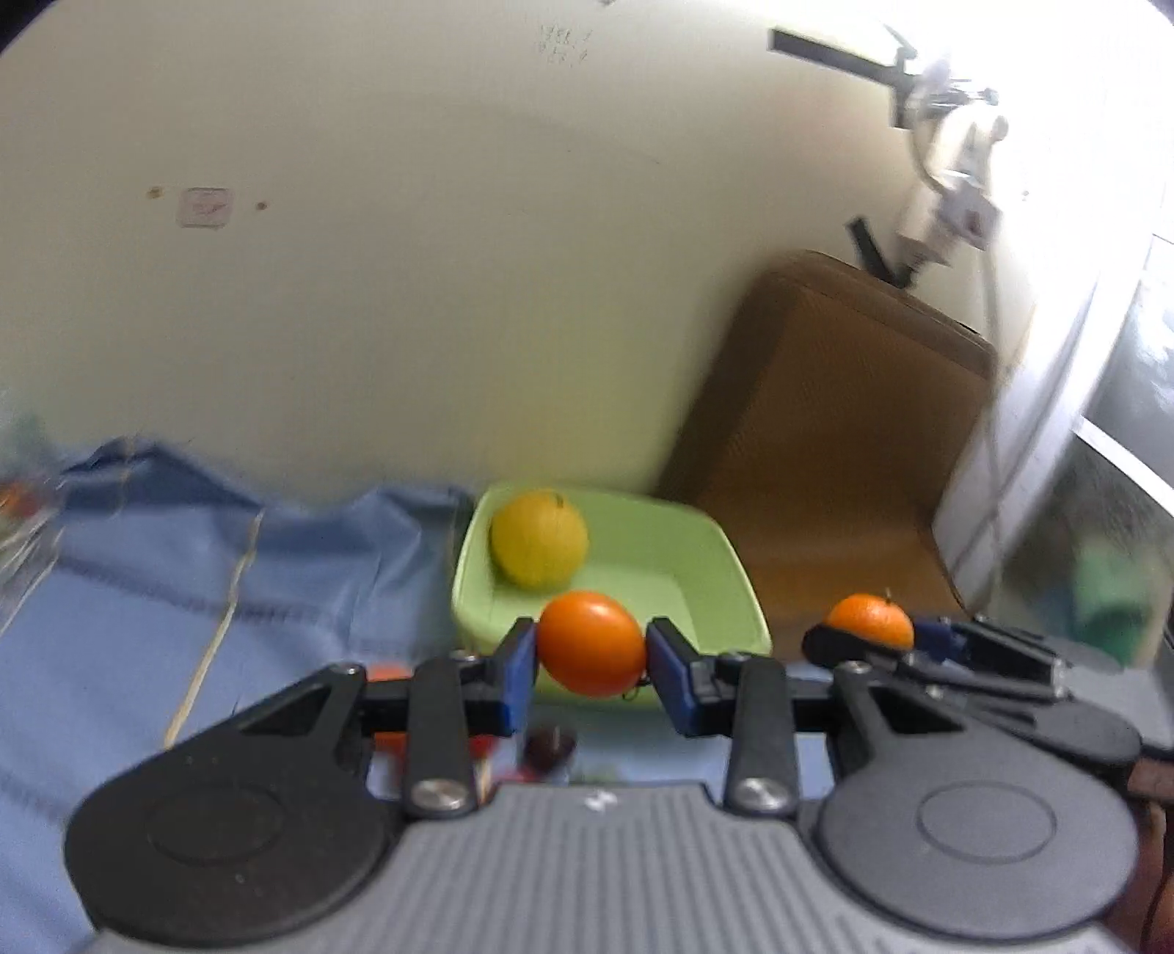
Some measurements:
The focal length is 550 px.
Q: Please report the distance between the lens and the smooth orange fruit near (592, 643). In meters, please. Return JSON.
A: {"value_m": 0.140}
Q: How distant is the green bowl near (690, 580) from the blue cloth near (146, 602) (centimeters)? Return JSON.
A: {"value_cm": 37.1}
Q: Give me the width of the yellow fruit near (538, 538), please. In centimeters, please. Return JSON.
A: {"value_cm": 6.4}
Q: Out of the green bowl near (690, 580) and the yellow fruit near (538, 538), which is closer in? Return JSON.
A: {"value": "yellow fruit"}
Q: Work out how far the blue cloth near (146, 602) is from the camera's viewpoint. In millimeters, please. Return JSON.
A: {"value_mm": 236}
